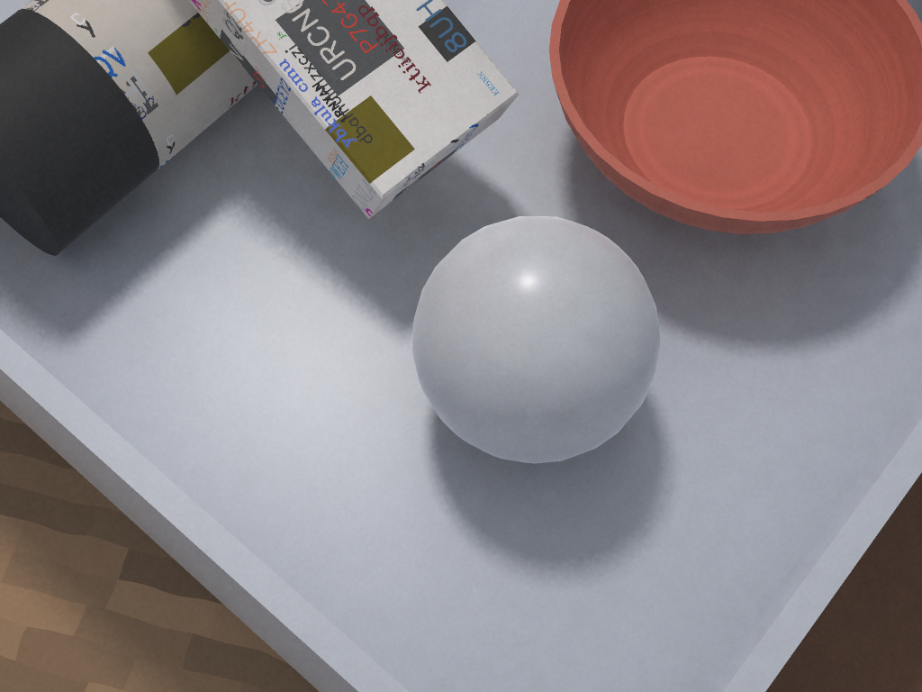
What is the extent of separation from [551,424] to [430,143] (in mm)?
91

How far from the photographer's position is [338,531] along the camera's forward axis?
32.9cm

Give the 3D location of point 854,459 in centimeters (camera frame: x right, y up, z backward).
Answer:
(11.4, -3.3, -34.1)

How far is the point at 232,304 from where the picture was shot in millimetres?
361

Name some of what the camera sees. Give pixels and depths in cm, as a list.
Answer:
- bowl (742, 104): 39.3 cm

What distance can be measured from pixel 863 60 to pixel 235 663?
0.27 m

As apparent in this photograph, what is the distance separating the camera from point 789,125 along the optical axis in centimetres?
38.9

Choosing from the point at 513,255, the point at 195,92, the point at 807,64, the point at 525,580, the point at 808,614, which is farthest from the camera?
the point at 807,64

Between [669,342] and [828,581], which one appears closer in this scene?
[828,581]

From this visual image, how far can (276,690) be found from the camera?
0.31 m

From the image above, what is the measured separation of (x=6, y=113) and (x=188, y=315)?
0.255ft

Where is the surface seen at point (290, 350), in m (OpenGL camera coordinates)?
(-0.051, -0.001, -0.354)

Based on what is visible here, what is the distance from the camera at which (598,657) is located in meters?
0.32

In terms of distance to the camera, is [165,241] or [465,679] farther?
[165,241]

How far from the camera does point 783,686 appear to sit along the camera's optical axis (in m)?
0.32

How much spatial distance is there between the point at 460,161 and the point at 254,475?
0.12 metres

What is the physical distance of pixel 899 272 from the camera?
0.37 meters

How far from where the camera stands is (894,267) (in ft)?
1.22
